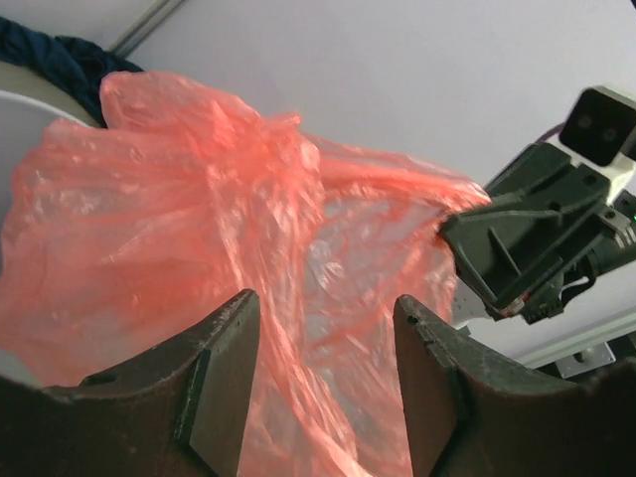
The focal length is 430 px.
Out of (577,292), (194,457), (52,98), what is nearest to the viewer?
(194,457)

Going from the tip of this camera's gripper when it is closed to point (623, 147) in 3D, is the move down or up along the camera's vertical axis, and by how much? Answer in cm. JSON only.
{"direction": "up", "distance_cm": 7.6}

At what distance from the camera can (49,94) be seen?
32.10 inches

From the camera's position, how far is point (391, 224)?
8.48 inches

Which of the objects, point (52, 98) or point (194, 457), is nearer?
point (194, 457)

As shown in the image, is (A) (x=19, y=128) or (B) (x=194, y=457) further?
(A) (x=19, y=128)

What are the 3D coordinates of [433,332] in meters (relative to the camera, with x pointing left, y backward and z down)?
(-0.027, -0.098, 0.022)

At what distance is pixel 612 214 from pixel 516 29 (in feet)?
2.087

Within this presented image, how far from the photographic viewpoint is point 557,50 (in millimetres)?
738

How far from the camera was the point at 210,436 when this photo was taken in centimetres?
8.5

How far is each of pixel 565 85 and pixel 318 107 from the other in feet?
1.519

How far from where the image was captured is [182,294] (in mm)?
170

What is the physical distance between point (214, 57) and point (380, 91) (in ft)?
1.242

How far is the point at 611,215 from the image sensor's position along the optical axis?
258mm

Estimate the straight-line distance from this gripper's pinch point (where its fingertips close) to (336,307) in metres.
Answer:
0.059

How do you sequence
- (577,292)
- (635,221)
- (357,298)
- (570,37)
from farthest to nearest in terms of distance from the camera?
(570,37) → (577,292) → (635,221) → (357,298)

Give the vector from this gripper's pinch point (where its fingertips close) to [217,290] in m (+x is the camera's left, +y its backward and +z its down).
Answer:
(0.042, -0.021, 0.002)

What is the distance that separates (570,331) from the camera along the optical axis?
81.0 cm

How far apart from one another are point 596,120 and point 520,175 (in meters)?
0.067

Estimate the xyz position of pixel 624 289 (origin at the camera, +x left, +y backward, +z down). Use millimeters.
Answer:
(-568, -769, 95)

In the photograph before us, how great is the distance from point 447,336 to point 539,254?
7.55 inches

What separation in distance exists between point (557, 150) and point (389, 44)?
2.114 feet

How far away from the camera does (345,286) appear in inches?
8.23

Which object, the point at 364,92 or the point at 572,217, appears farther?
the point at 364,92

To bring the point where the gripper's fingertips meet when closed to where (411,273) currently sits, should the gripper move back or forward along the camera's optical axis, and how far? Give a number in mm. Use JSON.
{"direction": "forward", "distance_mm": 63}

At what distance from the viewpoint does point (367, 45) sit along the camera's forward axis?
0.838 m

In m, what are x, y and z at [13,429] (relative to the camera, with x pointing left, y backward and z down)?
(0.027, -0.038, 0.017)
